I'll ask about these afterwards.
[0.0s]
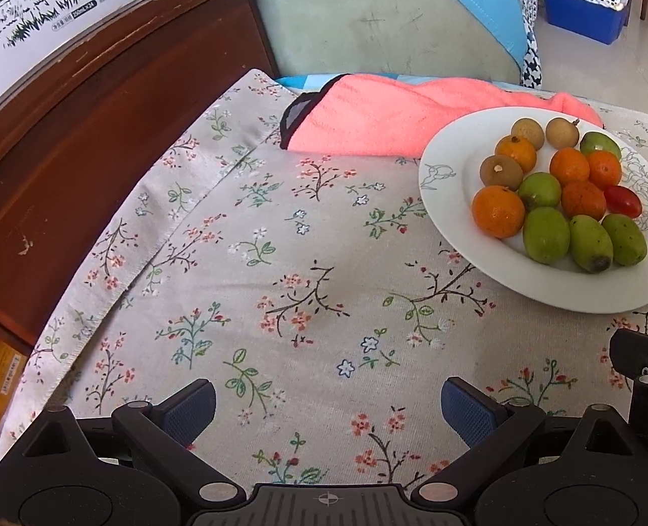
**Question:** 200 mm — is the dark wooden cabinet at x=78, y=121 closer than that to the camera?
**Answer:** no

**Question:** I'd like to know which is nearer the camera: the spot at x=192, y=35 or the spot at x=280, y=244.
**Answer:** the spot at x=280, y=244

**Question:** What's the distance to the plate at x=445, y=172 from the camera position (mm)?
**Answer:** 250 mm

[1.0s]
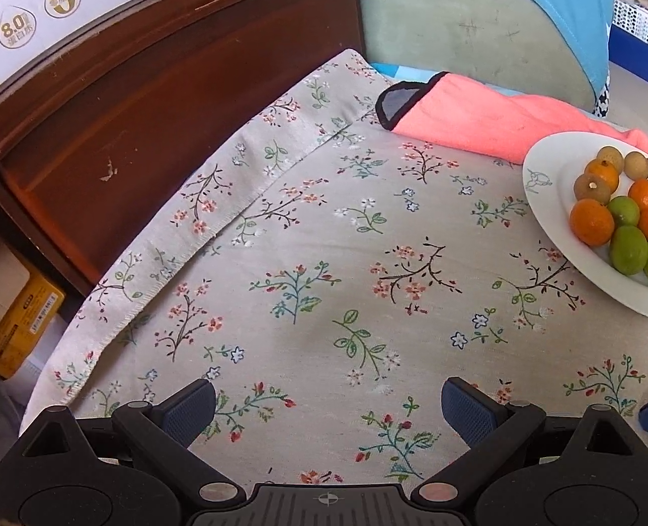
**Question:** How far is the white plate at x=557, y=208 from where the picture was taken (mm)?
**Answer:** 231 mm

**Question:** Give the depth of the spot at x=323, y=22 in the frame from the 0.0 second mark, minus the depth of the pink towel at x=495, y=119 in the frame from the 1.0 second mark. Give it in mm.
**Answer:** 103 mm

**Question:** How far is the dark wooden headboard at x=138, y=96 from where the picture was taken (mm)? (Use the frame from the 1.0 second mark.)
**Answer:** 229 mm

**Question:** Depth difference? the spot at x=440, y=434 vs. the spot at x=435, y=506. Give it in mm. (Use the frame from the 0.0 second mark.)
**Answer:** 107 mm

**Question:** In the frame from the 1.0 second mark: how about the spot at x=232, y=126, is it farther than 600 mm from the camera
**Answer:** no

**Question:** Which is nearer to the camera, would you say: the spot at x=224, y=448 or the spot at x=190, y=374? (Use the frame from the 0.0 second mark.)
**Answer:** the spot at x=224, y=448

